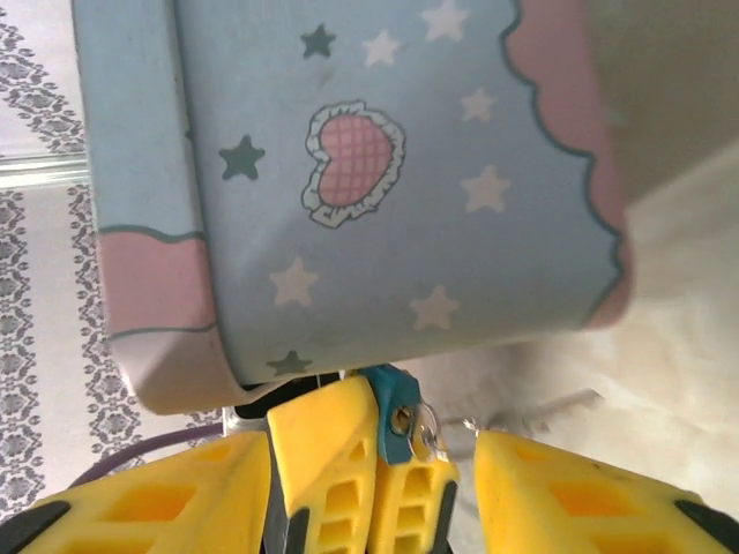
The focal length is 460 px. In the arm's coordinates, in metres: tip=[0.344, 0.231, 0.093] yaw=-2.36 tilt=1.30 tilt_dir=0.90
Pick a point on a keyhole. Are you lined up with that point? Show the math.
Keyhole: pixel (401, 419)
Going straight down, the gripper lands at: (688, 375)
Error right in the picture ≈ -0.023 m
Error up in the picture ≈ -0.020 m
Picture right, in the arm's axes = (cos(yaw), sin(yaw)) = (cos(-2.36), sin(-2.36)) = (-0.710, -0.704)
Picture up, in the arm's axes = (-sin(yaw), cos(yaw)) = (0.704, -0.710)
Move = error right × picture right + error up × picture up = -0.023 × (-0.710, -0.704) + (-0.020) × (0.704, -0.710) = (0.002, 0.030) m
Goal = tip + move = (0.344, 0.231) + (0.002, 0.030) = (0.346, 0.261) m
Distance to move = √(0.002² + 0.030²) = 0.030 m
Lined up (within 0.02 m)? 0.030 ≥ 0.02, so no
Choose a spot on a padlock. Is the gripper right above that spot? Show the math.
Padlock: pixel (392, 398)
Going straight down, the gripper lands at: (688, 375)
Error right in the picture ≈ -0.025 m
Error up in the picture ≈ -0.014 m
Picture right, in the arm's axes = (cos(yaw), sin(yaw)) = (cos(-2.36), sin(-2.36)) = (-0.710, -0.704)
Picture up, in the arm's axes = (-sin(yaw), cos(yaw)) = (0.704, -0.710)
Move = error right × picture right + error up × picture up = -0.025 × (-0.710, -0.704) + (-0.014) × (0.704, -0.710) = (0.008, 0.028) m
Goal = tip + move = (0.344, 0.231) + (0.008, 0.028) = (0.352, 0.259) m
Distance to move = √(0.008² + 0.028²) = 0.029 m
Lined up (within 0.02 m)? 0.029 ≥ 0.02, so no
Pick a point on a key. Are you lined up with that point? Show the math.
Key: pixel (426, 434)
Going straight down, the gripper lands at: (688, 375)
Error right in the picture ≈ -0.020 m
Error up in the picture ≈ -0.026 m
Picture right, in the arm's axes = (cos(yaw), sin(yaw)) = (cos(-2.36), sin(-2.36)) = (-0.710, -0.704)
Picture up, in the arm's axes = (-sin(yaw), cos(yaw)) = (0.704, -0.710)
Move = error right × picture right + error up × picture up = -0.020 × (-0.710, -0.704) + (-0.026) × (0.704, -0.710) = (-0.004, 0.033) m
Goal = tip + move = (0.344, 0.231) + (-0.004, 0.033) = (0.340, 0.264) m
Distance to move = √((-0.004)² + 0.033²) = 0.033 m
Lined up (within 0.02 m)? 0.033 ≥ 0.02, so no
